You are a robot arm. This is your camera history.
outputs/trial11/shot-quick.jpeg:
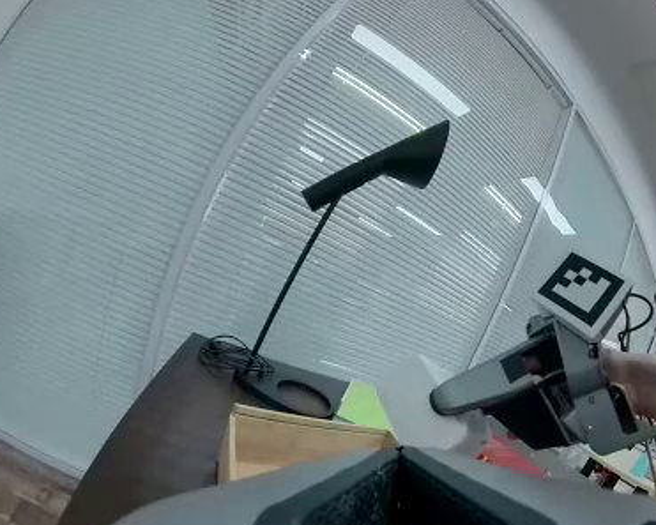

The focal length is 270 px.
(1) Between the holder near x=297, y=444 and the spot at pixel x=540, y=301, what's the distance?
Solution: 32.0 centimetres
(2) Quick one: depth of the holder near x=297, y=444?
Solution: 29.4 centimetres
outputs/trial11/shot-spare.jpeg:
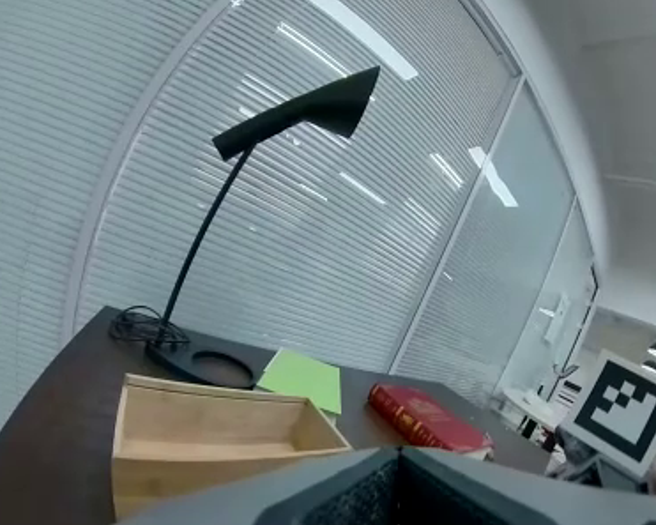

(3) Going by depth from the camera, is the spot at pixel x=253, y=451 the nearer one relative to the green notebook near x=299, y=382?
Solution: yep
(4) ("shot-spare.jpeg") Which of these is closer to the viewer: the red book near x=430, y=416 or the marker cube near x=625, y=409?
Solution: the marker cube
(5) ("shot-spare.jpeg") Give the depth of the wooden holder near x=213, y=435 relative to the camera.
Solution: 28.2 centimetres
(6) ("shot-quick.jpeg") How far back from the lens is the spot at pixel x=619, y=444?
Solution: 8.5 centimetres
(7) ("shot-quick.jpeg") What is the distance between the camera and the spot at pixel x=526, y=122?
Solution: 94.0 centimetres
